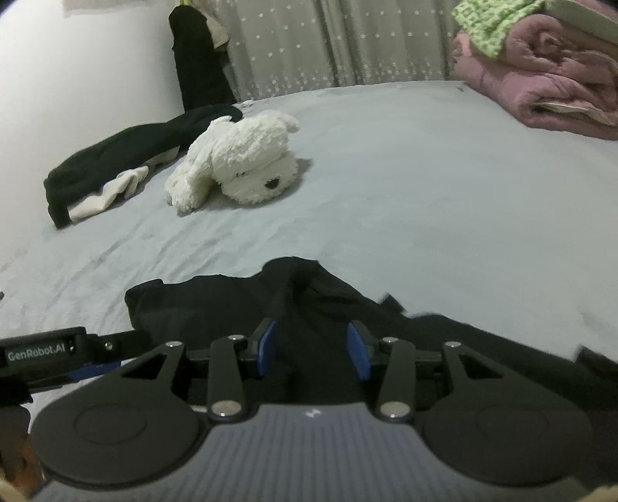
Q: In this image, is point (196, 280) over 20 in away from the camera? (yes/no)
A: No.
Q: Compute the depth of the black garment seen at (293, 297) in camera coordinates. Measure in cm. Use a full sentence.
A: The z-distance from the camera to the black garment seen at (293, 297) is 20.5 cm.
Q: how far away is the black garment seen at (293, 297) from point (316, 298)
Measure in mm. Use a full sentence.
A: The straight-line distance between point (316, 298) and the black garment seen at (293, 297) is 17 mm.
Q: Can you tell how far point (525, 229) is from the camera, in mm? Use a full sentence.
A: In this image, the depth of point (525, 229) is roughly 240 mm.
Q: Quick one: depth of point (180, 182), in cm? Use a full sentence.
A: Point (180, 182) lies at roughly 42.0 cm from the camera.
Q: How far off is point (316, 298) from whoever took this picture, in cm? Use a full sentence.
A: The camera sees point (316, 298) at a depth of 20.5 cm.
